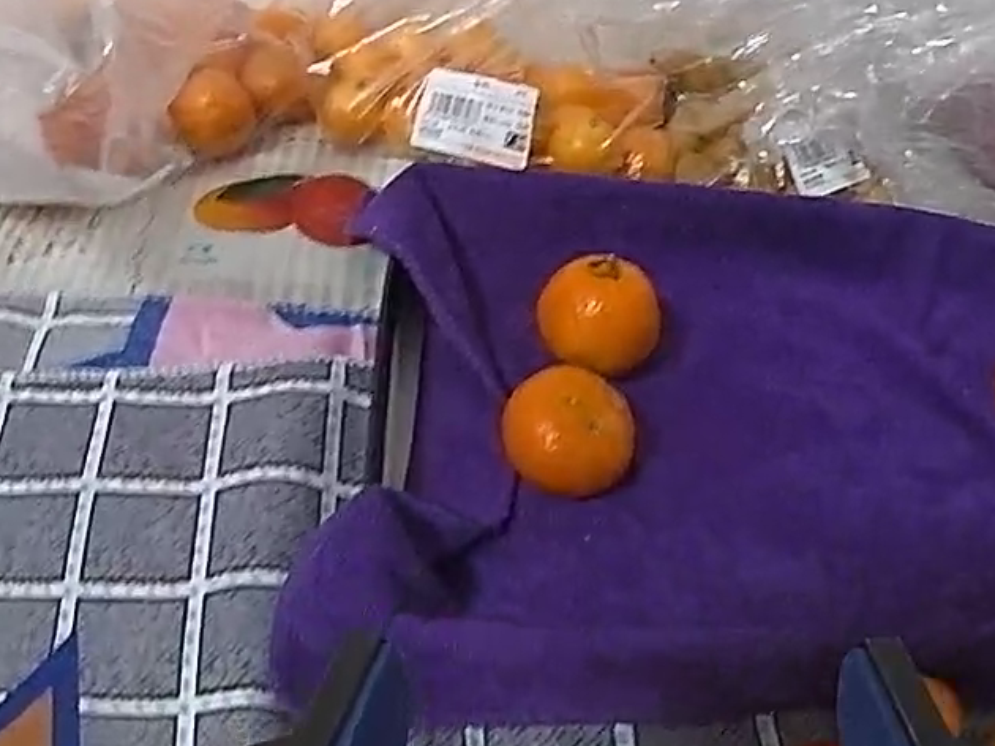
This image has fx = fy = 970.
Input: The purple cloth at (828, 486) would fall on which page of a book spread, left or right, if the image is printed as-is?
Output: right
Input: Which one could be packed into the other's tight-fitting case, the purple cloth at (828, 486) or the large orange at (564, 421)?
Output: the large orange
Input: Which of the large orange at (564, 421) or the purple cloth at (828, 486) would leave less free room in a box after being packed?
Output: the purple cloth
